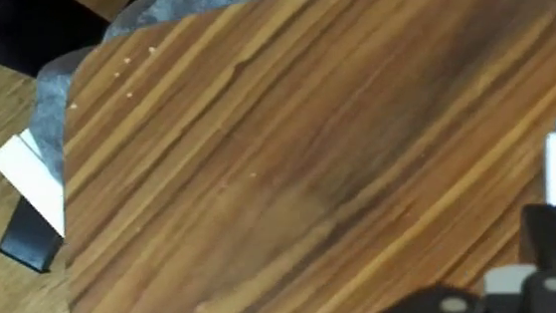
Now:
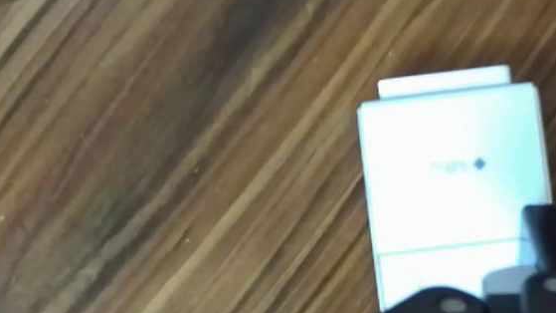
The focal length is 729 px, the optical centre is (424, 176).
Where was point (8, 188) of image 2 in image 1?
[262, 150]
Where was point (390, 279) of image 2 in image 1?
out of view
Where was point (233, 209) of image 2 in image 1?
[450, 193]
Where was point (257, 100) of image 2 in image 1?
[481, 102]
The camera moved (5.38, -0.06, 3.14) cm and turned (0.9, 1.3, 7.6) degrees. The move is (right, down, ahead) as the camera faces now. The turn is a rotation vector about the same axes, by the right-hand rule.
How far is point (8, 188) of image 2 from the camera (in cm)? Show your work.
Same point in image 1: (262, 150)
Lens distortion: small
Without the rotation = (262, 150) rotated by (-0.9, -1.3, -7.6) degrees = (243, 184)
Parallax in x = 243 - 8 = 235 px
Pixels from centre = 243 - 424 = -181 px
Depth = (focal length * move right - pixels from centre * move ahead) / parallax = (729 * 5.38 - (-181) * 3.14) / 235 = (3922.02 - (-568.34)) / 235 = 4490.36 / 235 = 19.1 cm
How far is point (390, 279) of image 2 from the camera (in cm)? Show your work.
Same point in image 1: out of view, so can't triangulate
Estimated depth ≈ 18.1 cm
